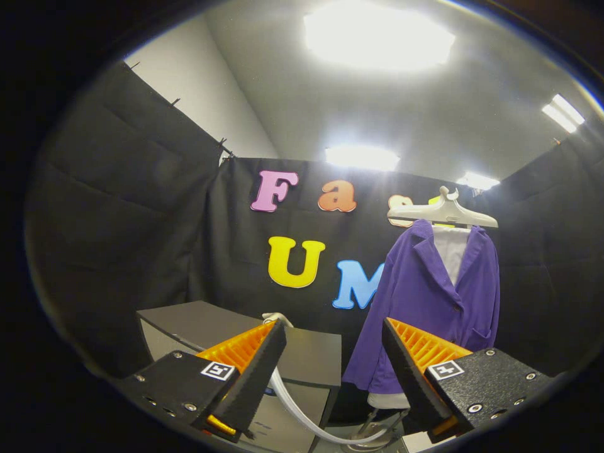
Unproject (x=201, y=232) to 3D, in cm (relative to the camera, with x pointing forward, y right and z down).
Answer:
(110.7, -59.0, 3.3)

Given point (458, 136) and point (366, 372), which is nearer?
point (366, 372)

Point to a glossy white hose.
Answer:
(302, 415)

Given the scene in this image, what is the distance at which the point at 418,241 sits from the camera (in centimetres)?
47.4

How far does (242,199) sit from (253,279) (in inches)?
21.17

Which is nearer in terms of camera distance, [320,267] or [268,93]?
[320,267]

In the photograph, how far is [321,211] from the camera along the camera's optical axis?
1200 mm

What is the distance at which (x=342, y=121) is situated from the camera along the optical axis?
219.9 centimetres

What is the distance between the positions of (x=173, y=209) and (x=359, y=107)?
2.132 meters

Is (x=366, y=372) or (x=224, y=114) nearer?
(x=366, y=372)

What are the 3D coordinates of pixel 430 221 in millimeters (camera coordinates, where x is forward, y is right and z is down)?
(511, 365, -21)

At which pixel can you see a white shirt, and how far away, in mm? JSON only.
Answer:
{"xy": [451, 248], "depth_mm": 455}

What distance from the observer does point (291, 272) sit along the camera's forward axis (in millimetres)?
1081

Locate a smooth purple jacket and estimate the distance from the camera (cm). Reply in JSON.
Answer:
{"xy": [428, 301], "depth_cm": 41.2}

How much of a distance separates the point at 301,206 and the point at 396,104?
174.3 cm

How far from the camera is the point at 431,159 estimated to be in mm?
2560

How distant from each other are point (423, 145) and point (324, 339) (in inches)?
114.38

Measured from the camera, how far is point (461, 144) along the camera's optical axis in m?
1.933

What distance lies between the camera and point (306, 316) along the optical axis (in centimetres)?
98.7

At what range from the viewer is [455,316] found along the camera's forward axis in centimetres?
36.8
